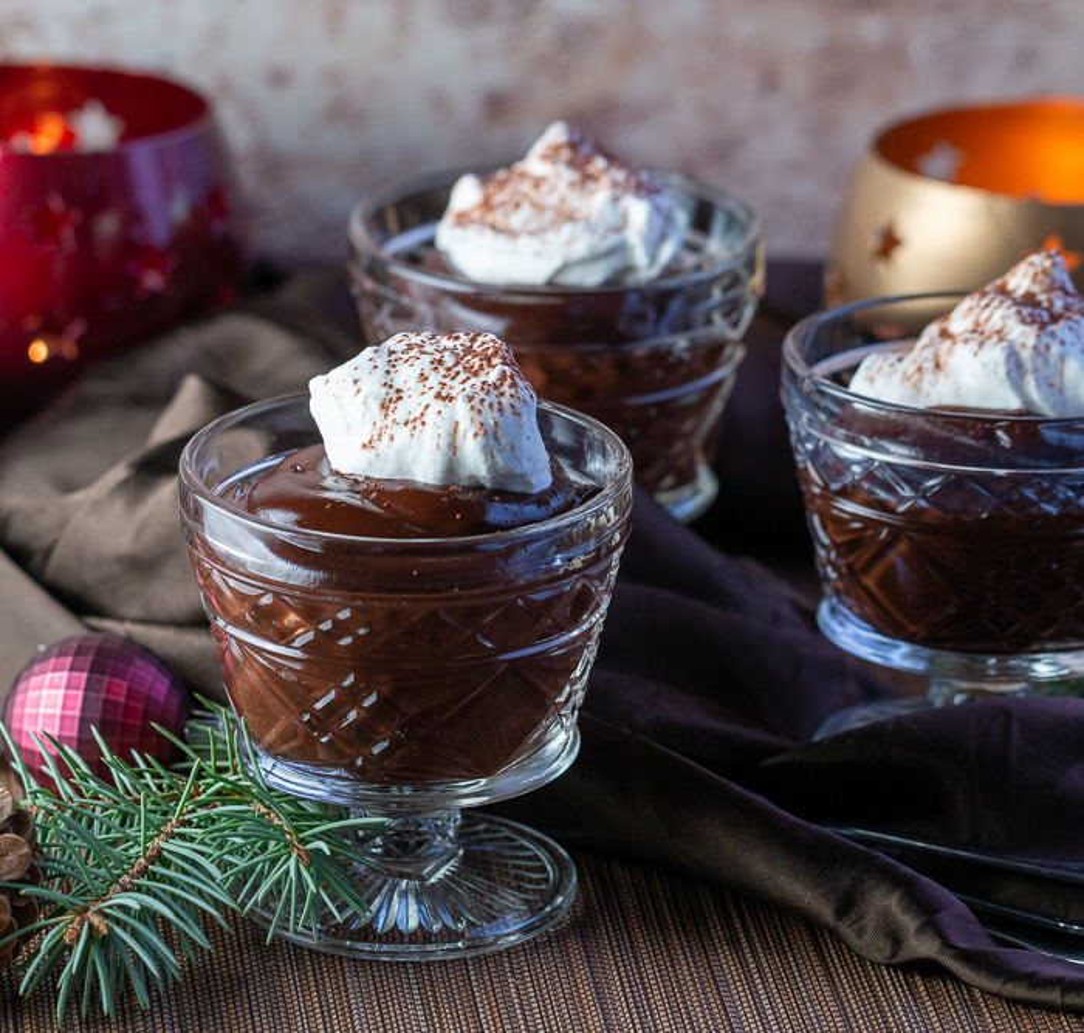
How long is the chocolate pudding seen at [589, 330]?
9.1 cm, roughly.

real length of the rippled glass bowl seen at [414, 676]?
Best guess, 10.1 cm.

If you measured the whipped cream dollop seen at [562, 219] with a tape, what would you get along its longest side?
That's around 5.5 cm.

